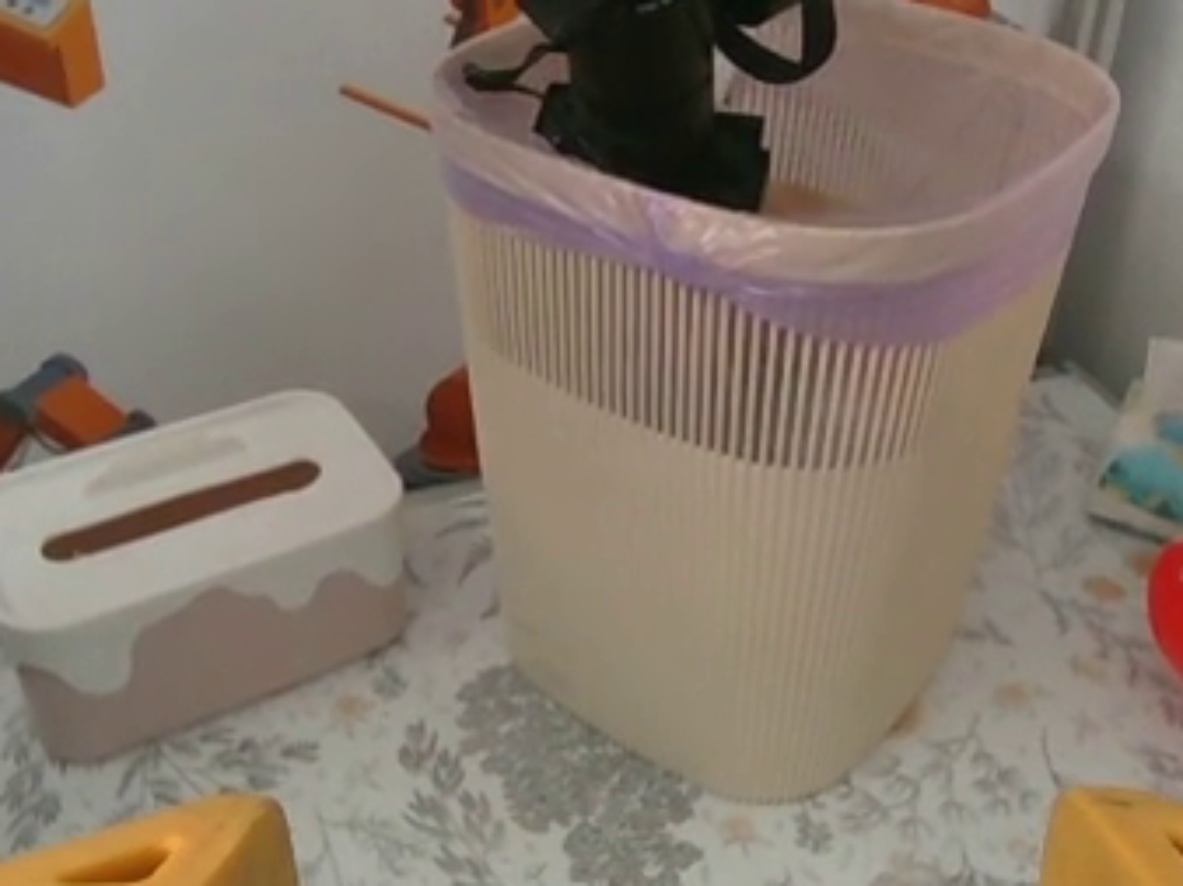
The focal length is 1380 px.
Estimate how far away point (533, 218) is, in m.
0.499
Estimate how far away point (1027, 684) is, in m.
0.694
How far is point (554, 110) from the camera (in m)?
0.521
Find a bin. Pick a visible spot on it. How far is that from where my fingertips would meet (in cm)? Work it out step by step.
Where the fingertips would meet: at (670, 860), depth ≈ 9.4 cm
Bin: at (768, 537), depth ≈ 52.9 cm
Ahead = object depth - fingertip depth = 52.9 - 9.4 = 43.5 cm
Right of the fingertips ≈ 4.0 cm
Down from the fingertips ≈ 3.5 cm
Straight-line distance = sqrt(ahead^2 + right^2 + down^2) = sqrt(43.5^2 + 4.0^2 + 3.5^2) = 43.8 cm
